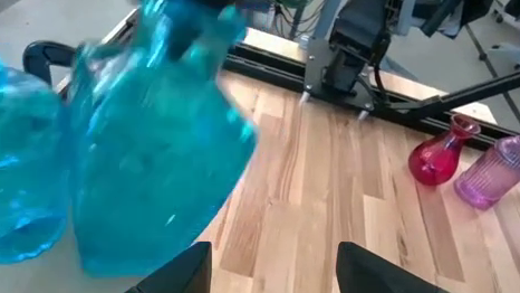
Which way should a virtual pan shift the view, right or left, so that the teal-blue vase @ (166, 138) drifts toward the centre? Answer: Left.
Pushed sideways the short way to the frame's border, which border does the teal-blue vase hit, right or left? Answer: Left.
